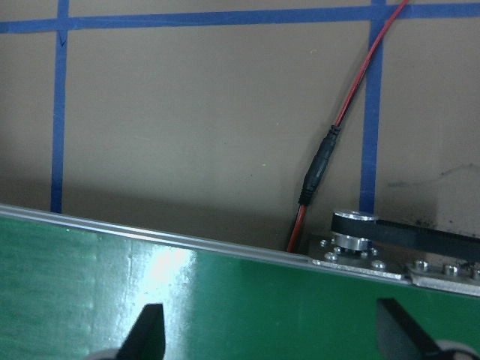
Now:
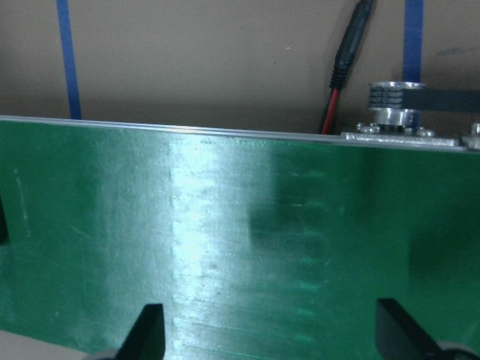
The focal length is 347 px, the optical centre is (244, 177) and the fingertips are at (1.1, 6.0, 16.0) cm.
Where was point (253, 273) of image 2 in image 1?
out of view
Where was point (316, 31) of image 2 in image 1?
[289, 154]
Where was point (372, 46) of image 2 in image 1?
[335, 172]
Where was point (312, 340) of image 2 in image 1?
out of view
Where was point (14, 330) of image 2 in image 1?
out of view
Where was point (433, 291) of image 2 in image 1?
out of view
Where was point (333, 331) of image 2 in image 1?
out of view
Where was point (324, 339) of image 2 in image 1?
out of view
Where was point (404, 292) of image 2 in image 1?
out of view
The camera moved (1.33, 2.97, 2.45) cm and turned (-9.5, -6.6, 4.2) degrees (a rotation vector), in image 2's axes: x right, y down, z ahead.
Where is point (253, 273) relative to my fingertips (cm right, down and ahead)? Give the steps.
In image 1: out of view, so can't triangulate
Depth ≈ 18.6 cm
Right of the camera = (x - centre x) × depth / focal length = (253 - 244) × 18.6 / 347 = 0.5 cm
Down from the camera = (y - centre y) × depth / focal length = (273 - 177) × 18.6 / 347 = 5.1 cm
From the fingertips = (right, down, depth) - fingertips = (0.5, 5.1, 18.6) - (1.1, 6.0, 16.0) = (-0.6, -0.9, 2.6) cm
Between the fingers? no
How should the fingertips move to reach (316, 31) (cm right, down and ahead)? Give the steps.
In image 1: (289, 154)
Lens distortion: small
Corrected for the turn = (289, 154) rotated by (9.5, 6.6, -4.2) degrees = (328, 89)
Shift in y = 89 - 31 = 58 px
Pixels from centre = 89 - 177 = -88 px
Depth = (focal length × move down - pixels from centre × move ahead) / shift = (347 × 2.97 - (-88) × 2.45) / 58 = (1030.59 - (-215.6)) / 58 = 1246.19 / 58 = 21.5 cm
Right of the camera = (x - centre x) × depth / focal length = (316 - 244) × 21.5 / 347 = 4.5 cm
Down from the camera = (y - centre y) × depth / focal length = (31 - 177) × 21.5 / 347 = -9.0 cm
From the fingertips = (right, down, depth) - fingertips = (4.5, -9.0, 21.5) - (1.1, 6.0, 16.0) = (3.4, -15.0, 5.5) cm
Between the fingers? no
